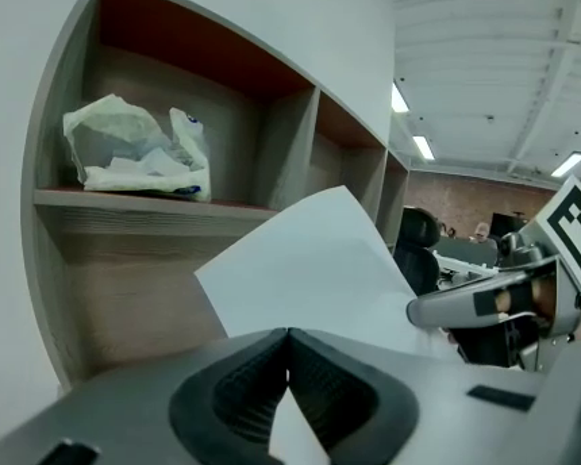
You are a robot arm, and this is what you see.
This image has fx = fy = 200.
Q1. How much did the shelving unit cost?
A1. The photo doesn't show a price, so I can't tell what the shelving unit cost.

Q2. Distance of the crumpled plastic bag located at (135, 146) relative to the point at (211, 329)?
A2. About 14.7 inches.

Q3. Depth estimate for the crumpled plastic bag located at (135, 146), please.
A3. About 6.2 inches.

Q4. What's the camera depth reading for the point at (456, 246)?
A4. About 83.7 inches.

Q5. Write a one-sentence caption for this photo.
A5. A robot gripper holds a white sheet in front of a wooden shelving unit in an office.

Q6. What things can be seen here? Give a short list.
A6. Shelves, plastic bag, white sheet, black gripper, office chair, ceiling lights

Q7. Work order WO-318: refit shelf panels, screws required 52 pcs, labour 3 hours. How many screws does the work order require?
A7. The work order requires 52 screws.

